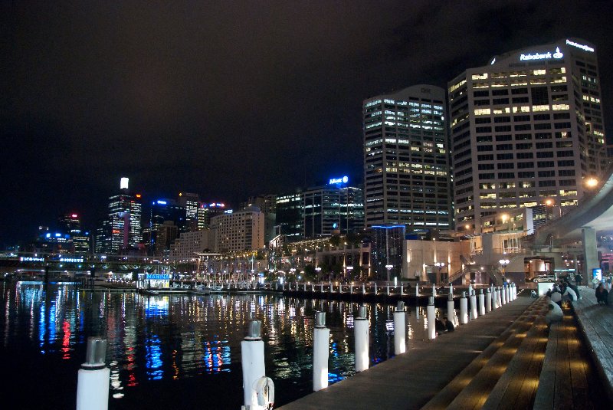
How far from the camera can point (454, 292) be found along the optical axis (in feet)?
210

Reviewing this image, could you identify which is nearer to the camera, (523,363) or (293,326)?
(523,363)

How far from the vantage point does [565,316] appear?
618 inches

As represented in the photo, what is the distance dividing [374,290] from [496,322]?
177 feet

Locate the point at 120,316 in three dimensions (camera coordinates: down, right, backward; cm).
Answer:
(1018, -1691, -4438)

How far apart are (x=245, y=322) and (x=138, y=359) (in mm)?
16496

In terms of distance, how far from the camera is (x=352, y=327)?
104ft

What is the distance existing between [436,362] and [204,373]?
29.9 ft

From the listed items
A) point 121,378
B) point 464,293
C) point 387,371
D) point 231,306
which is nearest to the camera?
point 387,371

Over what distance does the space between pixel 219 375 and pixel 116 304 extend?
5440 cm

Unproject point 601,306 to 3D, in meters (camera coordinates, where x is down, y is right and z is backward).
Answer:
(4.00, 11.56, -19.12)

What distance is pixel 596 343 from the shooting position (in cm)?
823

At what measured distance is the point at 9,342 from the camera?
2738 centimetres

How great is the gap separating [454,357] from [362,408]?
5.23 m

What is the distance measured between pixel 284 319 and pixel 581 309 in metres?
26.3

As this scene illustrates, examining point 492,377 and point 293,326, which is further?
point 293,326

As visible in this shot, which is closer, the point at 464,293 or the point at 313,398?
the point at 313,398

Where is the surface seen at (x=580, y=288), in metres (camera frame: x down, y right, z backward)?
(7.06, 23.14, -41.19)

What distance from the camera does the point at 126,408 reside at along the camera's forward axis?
527 inches

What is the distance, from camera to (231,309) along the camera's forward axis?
52.1 m

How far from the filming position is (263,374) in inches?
276

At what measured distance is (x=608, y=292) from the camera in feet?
67.9

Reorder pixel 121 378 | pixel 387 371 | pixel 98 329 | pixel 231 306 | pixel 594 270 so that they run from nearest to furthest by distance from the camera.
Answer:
pixel 387 371, pixel 121 378, pixel 98 329, pixel 594 270, pixel 231 306
